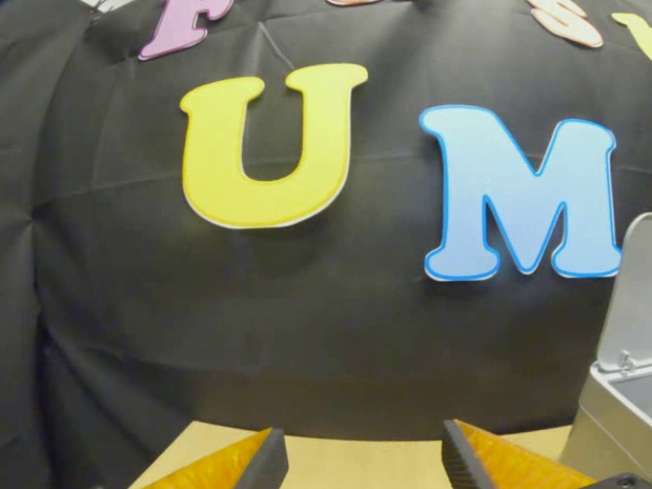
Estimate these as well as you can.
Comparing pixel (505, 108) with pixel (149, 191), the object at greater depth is pixel (149, 191).
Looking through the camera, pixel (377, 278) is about 51.6 cm away.
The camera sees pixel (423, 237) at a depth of 50.3 cm.
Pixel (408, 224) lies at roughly 51.0 cm from the camera.
